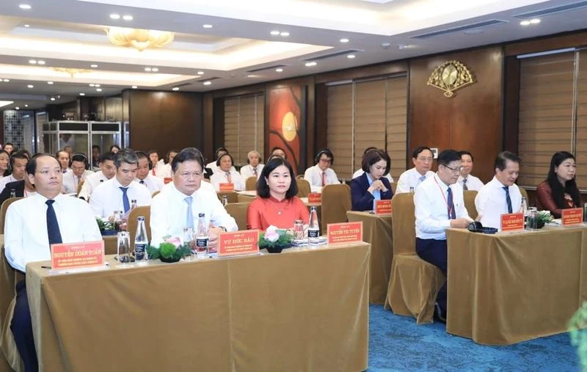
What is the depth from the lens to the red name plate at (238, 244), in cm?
299.8
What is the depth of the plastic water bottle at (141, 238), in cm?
286.1
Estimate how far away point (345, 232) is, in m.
3.379
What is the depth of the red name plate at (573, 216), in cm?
437.1
